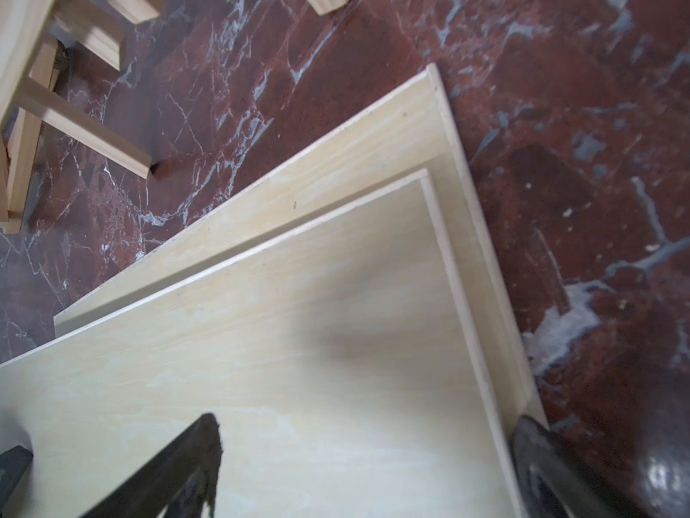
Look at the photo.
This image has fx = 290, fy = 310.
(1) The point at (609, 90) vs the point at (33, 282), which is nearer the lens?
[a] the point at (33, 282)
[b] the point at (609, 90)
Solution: [b] the point at (609, 90)
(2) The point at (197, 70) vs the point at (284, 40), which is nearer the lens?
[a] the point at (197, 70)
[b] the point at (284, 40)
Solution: [b] the point at (284, 40)
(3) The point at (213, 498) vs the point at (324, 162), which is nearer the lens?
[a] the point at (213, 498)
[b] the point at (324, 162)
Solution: [a] the point at (213, 498)
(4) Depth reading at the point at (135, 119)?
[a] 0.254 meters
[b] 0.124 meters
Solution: [a] 0.254 meters
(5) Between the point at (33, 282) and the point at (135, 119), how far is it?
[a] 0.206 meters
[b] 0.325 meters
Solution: [b] 0.325 meters
